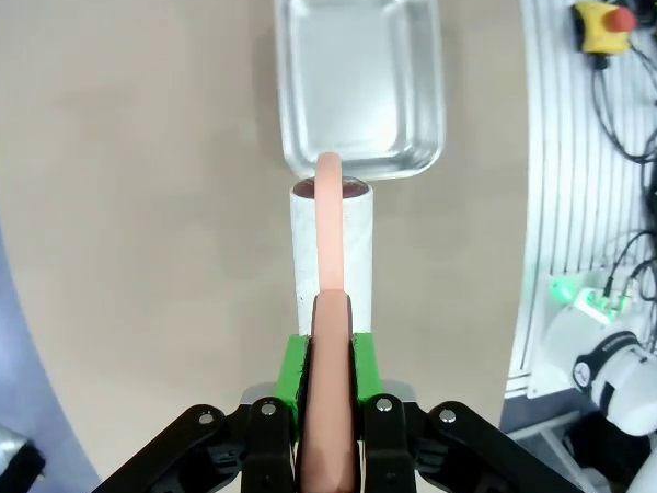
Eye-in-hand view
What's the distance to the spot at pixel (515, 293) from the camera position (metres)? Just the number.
0.418
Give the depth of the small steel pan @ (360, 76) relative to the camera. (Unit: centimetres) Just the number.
34.2
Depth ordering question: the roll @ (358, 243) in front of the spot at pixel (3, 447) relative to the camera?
yep
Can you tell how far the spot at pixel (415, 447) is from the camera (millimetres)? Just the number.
98
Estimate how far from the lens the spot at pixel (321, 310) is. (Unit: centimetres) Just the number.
15.8
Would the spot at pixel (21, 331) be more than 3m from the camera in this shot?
nope
